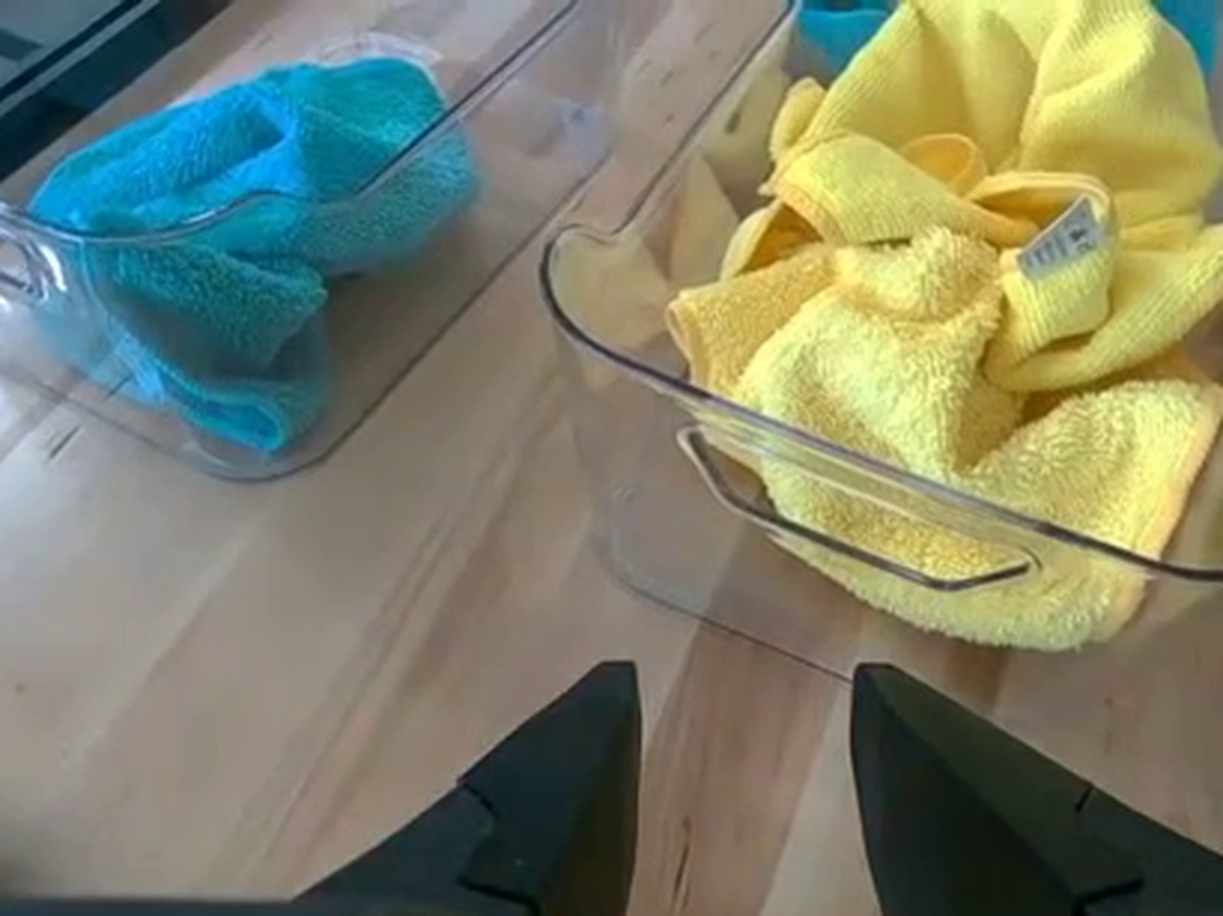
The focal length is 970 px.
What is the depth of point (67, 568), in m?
0.28
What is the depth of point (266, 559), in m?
0.28
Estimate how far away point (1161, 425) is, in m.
0.24
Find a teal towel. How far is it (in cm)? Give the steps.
Pixel: (255, 159)
Opposite edges: (215, 95), (327, 397)
Span in the image = √((327 − 215)² + (397 − 95)²) = 322 px
Physical span ≈ 9.7 cm
Distance from the camera = focal length × physical span / span in the image = 970 × 9.7 / 322 = 29.2 cm
